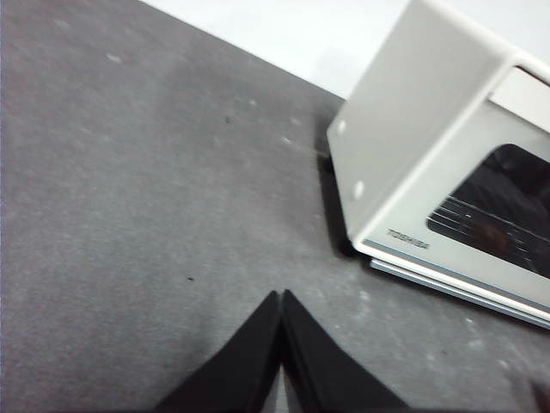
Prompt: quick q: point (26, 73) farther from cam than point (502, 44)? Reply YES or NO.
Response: YES

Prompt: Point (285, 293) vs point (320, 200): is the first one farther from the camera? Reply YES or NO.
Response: NO

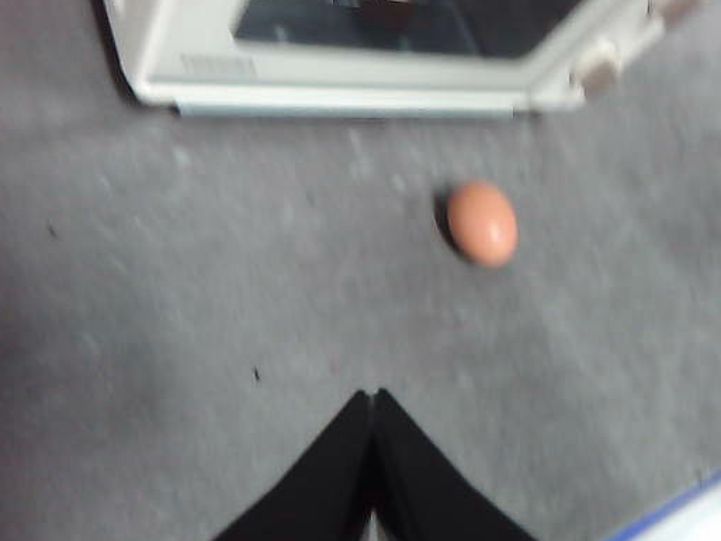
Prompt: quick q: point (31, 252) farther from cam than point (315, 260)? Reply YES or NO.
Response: NO

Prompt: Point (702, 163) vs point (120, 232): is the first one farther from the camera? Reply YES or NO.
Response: YES

